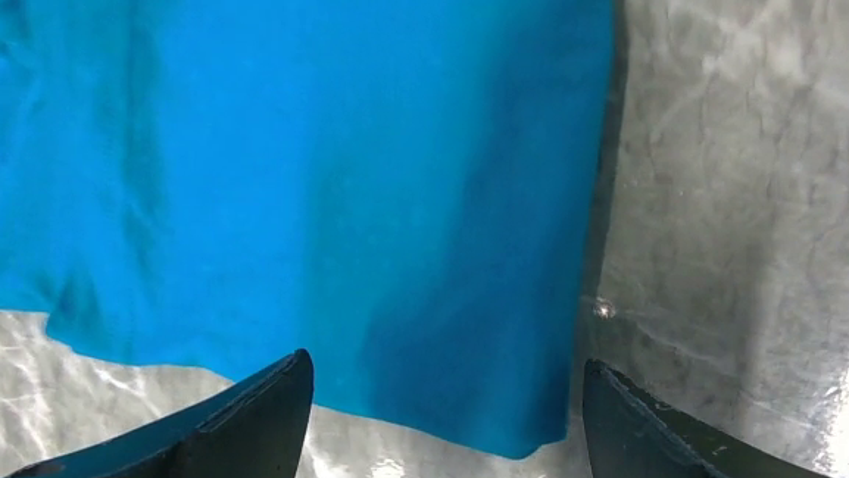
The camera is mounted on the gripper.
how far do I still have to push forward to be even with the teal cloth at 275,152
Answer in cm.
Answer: Around 7.1 centimetres.
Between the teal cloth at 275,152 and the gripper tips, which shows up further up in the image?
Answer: The teal cloth at 275,152.
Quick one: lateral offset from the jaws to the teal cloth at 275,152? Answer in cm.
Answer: Left 5.7 centimetres.
